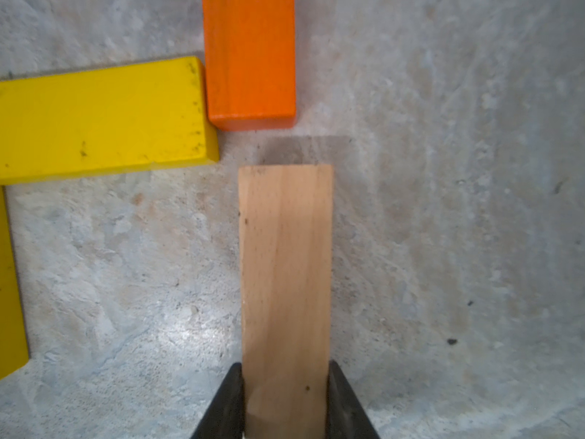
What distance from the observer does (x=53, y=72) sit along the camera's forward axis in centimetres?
9.6

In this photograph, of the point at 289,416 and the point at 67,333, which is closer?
the point at 289,416

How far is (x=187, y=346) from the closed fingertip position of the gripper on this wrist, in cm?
4.4

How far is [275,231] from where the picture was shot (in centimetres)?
7.6

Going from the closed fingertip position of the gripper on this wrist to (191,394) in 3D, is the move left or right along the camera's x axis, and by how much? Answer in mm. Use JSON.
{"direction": "left", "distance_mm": 42}

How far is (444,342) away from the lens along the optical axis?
0.332 feet

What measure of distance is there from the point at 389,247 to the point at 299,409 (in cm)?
6.4

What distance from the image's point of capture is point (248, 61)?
0.079 metres

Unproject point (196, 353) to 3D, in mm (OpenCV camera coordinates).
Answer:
(-43, 55, 104)

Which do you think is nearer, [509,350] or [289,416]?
[289,416]

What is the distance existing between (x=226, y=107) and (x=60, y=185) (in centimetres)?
8.0

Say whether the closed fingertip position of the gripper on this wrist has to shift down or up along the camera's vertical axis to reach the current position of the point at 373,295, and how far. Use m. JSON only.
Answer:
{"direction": "up", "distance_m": 0.026}

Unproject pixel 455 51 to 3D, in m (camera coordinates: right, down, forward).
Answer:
(0.058, -0.056, 0.094)

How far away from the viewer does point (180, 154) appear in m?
0.082

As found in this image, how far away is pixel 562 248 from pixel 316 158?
0.100 meters

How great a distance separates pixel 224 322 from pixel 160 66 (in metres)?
0.091

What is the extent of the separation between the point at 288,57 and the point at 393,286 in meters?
0.086

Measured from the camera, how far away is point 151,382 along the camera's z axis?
105mm

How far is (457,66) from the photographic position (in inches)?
3.72

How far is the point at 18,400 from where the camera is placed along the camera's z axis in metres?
0.108

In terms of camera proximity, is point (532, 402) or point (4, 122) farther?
point (532, 402)

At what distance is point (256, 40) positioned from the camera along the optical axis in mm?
79

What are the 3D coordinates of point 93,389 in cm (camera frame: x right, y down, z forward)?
(-9.3, 7.4, 10.6)

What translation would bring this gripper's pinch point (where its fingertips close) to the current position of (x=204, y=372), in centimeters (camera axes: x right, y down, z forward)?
(-3.5, 0.8, 1.2)

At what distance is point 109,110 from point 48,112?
0.022 m
